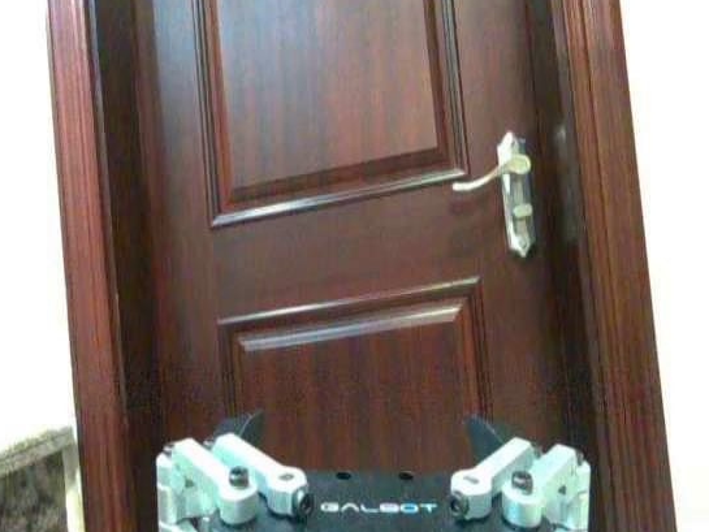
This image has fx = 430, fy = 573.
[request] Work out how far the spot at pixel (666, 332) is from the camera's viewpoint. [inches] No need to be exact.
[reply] 22 in
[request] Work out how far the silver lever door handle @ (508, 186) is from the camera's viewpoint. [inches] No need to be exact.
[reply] 27 in
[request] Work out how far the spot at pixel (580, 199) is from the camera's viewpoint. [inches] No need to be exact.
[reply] 23 in
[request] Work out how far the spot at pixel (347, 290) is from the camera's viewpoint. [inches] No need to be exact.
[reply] 28 in
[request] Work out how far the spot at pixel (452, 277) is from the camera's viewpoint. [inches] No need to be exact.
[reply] 27 in
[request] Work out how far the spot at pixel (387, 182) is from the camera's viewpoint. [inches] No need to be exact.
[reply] 28 in
